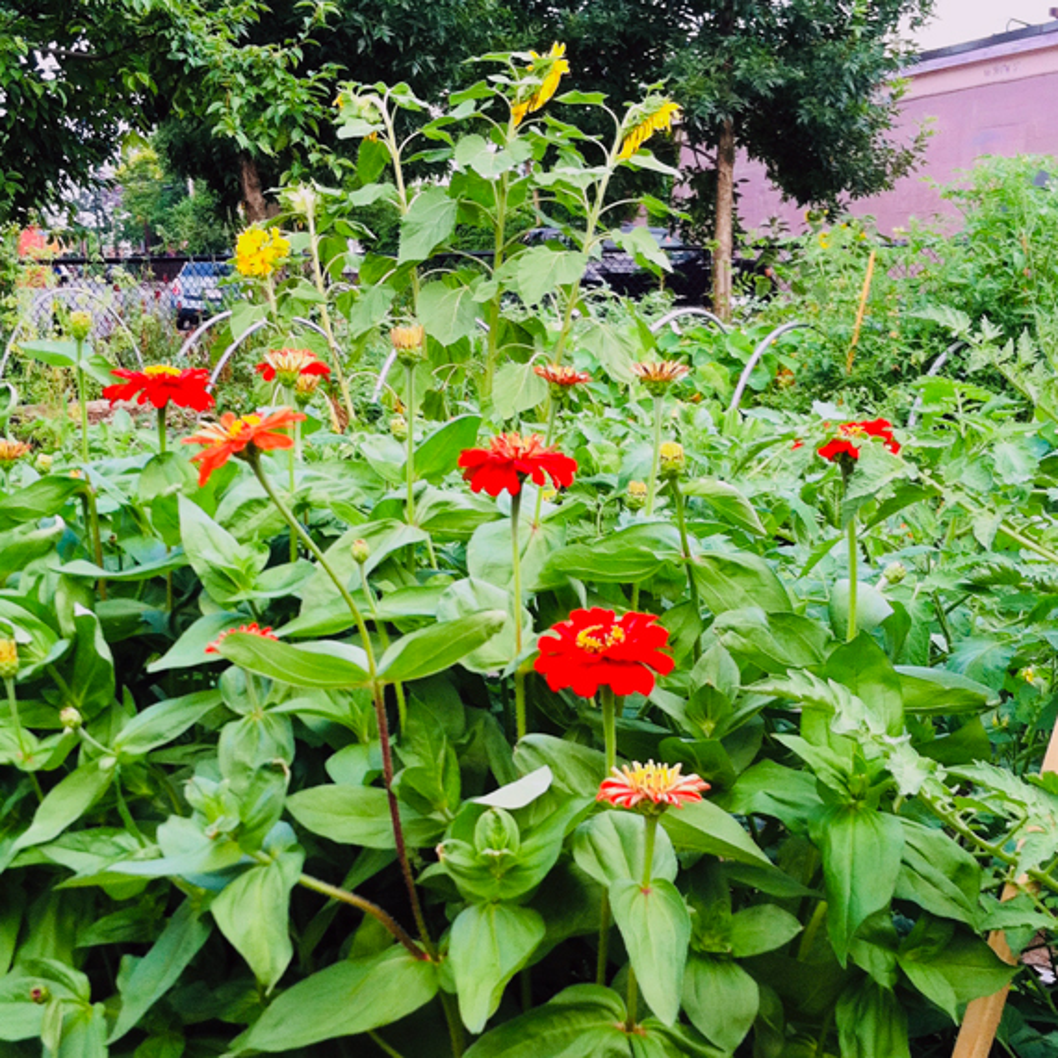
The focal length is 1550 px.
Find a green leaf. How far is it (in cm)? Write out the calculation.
Pixel: (344, 1001)
Edge pixels: (232, 1045), (435, 967)
Span in the image = √((435 - 232)² + (1045 - 967)²) = 217 px
True span ≈ 12.5 cm
Distance from the camera = focal length × true span / span in the image = 1550 × 12.5 / 217 = 89.3 cm
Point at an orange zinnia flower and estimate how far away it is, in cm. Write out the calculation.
Pixel: (240, 438)
Edge pixels: (192, 457), (303, 414)
Span in the image = √((303 - 192)² + (457 - 414)²) = 119 px
True span ≈ 6.8 cm
Distance from the camera = focal length × true span / span in the image = 1550 × 6.8 / 119 = 88.6 cm
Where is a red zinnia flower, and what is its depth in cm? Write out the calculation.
Pixel: (604, 652)
Edge pixels: (537, 659), (667, 654)
Span in the image = √((667 - 537)² + (659 - 654)²) = 130 px
True span ≈ 7.4 cm
Distance from the camera = focal length × true span / span in the image = 1550 × 7.4 / 130 = 88.2 cm
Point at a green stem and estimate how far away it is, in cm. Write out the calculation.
Pixel: (687, 557)
Edge pixels: (674, 479), (700, 656)
Span in the image = √((700 - 674)² + (656 - 479)²) = 179 px
True span ≈ 12.0 cm
Distance from the camera = focal length × true span / span in the image = 1550 × 12.0 / 179 = 103.9 cm
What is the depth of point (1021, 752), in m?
1.153
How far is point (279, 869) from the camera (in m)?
0.879
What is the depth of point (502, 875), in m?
0.877
